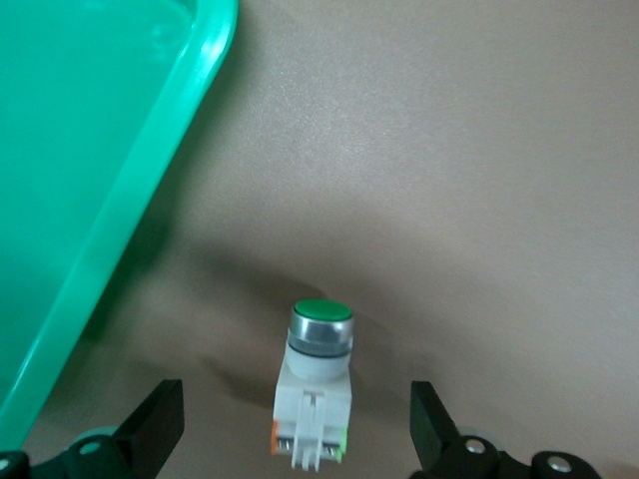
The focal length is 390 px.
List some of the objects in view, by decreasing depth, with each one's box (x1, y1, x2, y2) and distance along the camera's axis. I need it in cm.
- green plastic tray: [0, 0, 238, 450], 16.3 cm
- green push button switch: [295, 299, 352, 322], 15.7 cm

